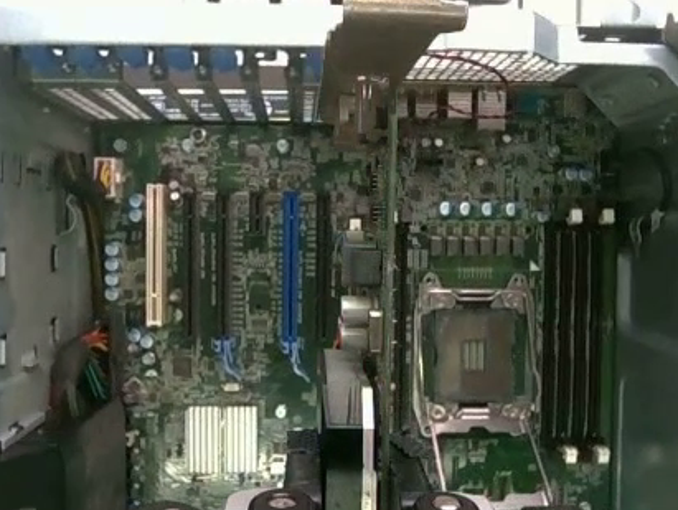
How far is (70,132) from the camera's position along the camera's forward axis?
14.06 inches

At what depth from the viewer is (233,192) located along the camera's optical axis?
0.402m

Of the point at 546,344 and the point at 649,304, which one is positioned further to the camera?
the point at 546,344

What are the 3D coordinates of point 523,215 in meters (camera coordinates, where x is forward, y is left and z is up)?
(0.412, -0.116, 0.025)

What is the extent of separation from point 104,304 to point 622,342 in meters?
0.323

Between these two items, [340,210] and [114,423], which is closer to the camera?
[114,423]

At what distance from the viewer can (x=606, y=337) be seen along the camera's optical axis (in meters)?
0.416

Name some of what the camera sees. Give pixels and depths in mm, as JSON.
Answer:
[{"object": "gpu", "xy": [355, 495], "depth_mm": 129}]

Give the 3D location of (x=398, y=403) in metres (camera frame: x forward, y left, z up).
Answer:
(0.406, -0.037, -0.092)

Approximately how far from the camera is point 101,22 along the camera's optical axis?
0.814 feet

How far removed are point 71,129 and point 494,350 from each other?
11.20 inches

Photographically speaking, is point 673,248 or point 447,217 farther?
point 447,217

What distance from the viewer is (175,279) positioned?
39.9 centimetres

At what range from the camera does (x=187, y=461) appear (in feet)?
1.302

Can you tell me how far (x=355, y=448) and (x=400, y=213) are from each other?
285 millimetres

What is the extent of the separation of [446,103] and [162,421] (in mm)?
260

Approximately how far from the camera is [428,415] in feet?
1.338

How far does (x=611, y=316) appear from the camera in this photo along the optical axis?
41.6cm
